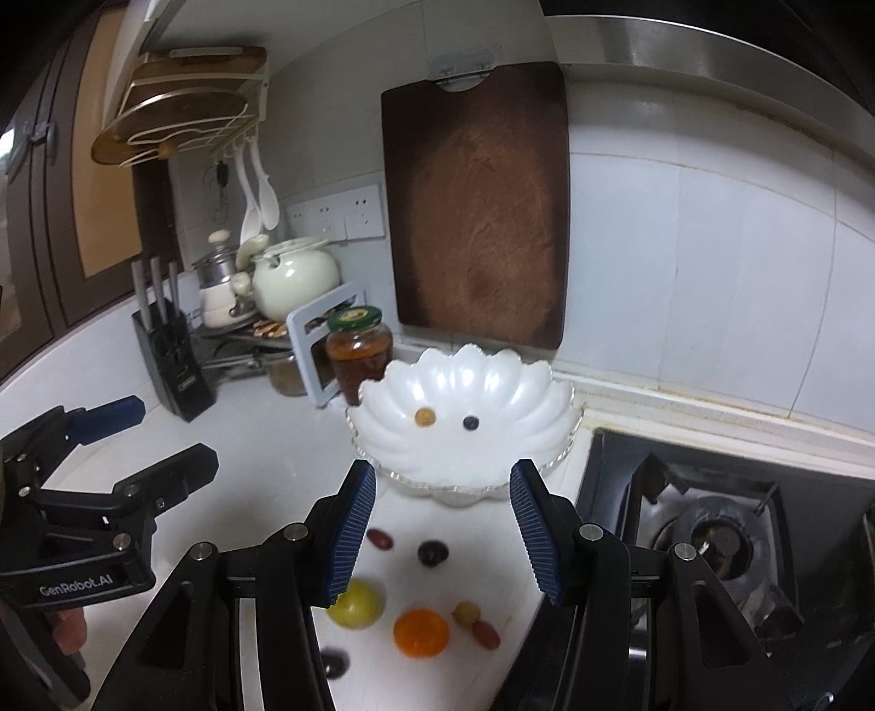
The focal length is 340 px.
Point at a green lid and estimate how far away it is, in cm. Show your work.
Position in the image: (360, 317)
Edge pixels: (327, 321), (382, 314)
Apparent size = √((382 - 327)² + (321 - 314)²) = 55 px
Physical size ≈ 8.0 cm
Distance = focal length · physical size / apparent size = 340 · 8.0 / 55 = 49.5 cm
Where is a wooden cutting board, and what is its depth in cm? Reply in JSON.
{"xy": [475, 161], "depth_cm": 37.1}
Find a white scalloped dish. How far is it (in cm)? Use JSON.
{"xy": [457, 460], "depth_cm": 40.6}
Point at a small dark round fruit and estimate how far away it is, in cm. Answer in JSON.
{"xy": [432, 554], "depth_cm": 28.0}
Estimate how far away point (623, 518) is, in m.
0.30
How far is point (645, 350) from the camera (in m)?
0.41
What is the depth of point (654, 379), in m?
0.42
